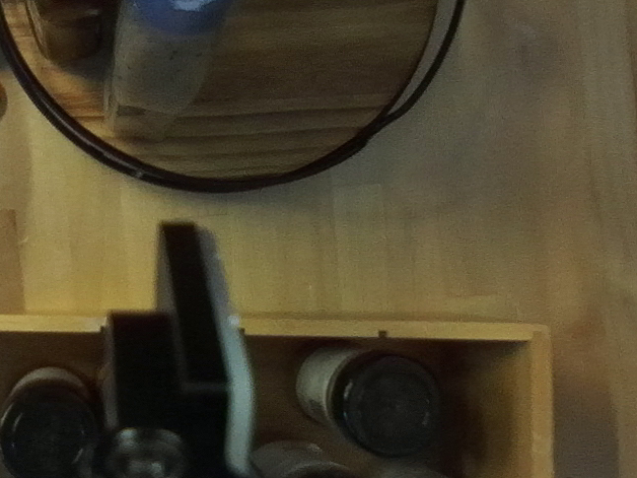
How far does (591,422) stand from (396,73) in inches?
8.46

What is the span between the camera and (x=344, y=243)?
58.2 cm

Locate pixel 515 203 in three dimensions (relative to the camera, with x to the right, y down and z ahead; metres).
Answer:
(0.101, -0.019, 0.607)

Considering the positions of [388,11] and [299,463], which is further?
[388,11]

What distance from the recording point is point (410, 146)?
59.3cm

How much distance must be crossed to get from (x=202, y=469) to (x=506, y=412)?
419mm

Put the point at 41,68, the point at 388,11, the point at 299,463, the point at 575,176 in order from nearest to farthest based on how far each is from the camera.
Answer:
the point at 299,463, the point at 41,68, the point at 388,11, the point at 575,176

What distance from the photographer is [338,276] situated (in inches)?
22.88

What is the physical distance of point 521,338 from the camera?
0.49m

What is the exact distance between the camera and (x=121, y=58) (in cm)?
41.4

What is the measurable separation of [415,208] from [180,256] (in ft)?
1.45

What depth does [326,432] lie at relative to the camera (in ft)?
1.77

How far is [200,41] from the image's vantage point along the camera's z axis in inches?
14.94

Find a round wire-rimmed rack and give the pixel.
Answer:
[347,82]

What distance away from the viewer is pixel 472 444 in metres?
0.54

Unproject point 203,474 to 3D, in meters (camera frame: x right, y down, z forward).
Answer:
(-0.012, 0.025, 0.112)

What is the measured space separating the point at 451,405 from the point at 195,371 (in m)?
0.44
